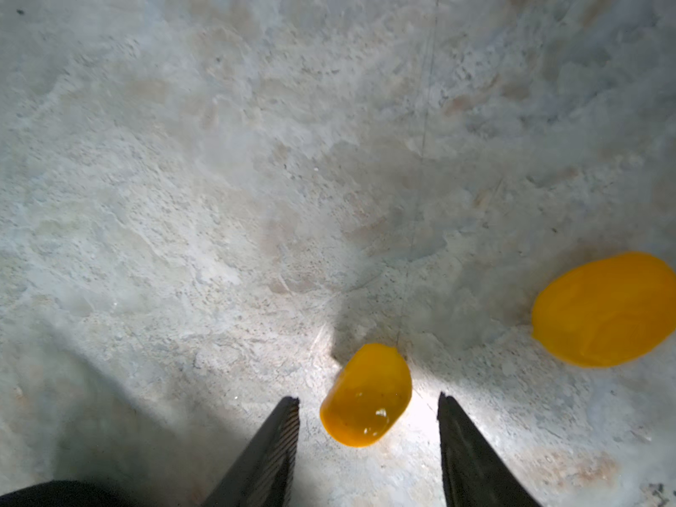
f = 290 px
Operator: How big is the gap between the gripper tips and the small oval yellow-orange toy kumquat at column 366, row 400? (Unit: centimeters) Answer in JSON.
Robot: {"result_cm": 0.5}
